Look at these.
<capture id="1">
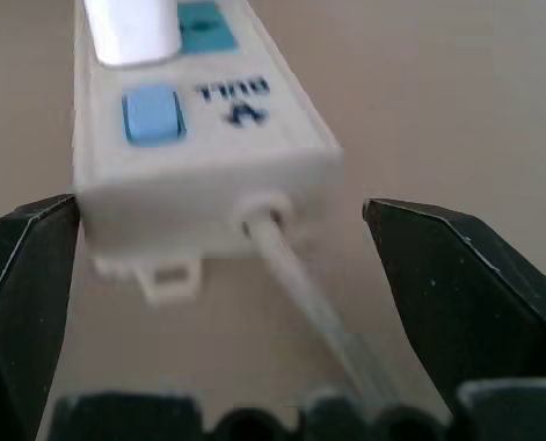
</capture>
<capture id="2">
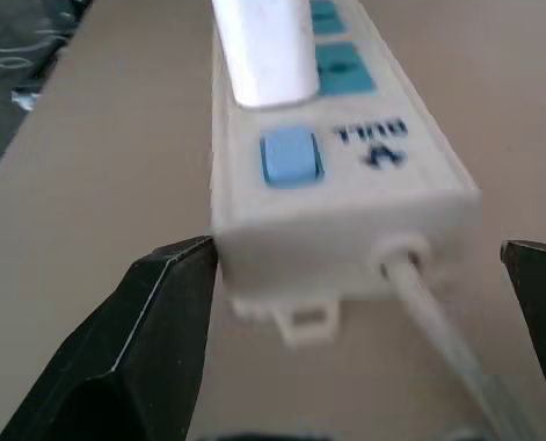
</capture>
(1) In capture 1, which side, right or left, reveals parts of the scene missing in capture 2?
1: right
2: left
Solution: 1: right
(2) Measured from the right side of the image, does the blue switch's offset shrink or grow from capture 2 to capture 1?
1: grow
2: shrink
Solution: 1: grow
